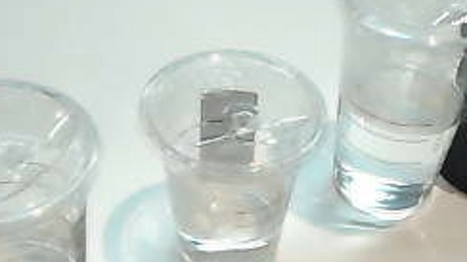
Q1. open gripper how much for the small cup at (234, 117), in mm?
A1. I'd put it at 78 millimeters.

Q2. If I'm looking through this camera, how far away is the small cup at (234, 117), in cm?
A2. 45.4 centimeters from the camera.

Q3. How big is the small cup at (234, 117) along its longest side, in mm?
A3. Probably 119 millimeters.

